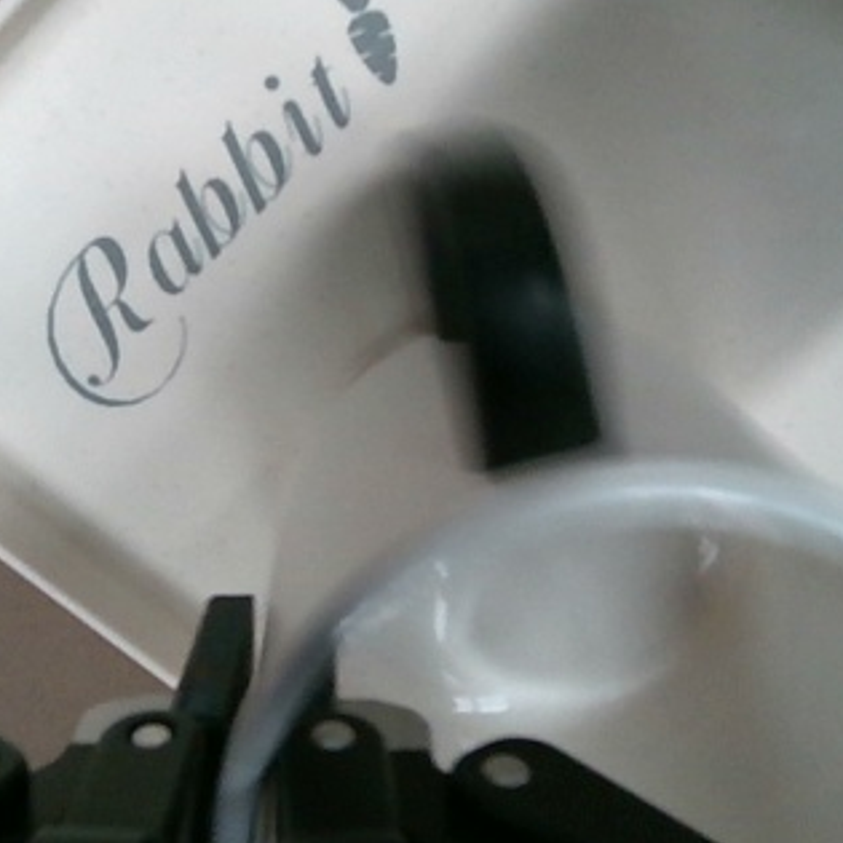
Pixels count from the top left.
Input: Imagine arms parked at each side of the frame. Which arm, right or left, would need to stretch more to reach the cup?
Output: left
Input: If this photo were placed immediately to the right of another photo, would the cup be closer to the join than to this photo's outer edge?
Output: no
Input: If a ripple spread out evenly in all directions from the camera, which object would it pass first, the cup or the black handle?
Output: the black handle
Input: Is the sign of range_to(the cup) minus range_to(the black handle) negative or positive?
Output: positive
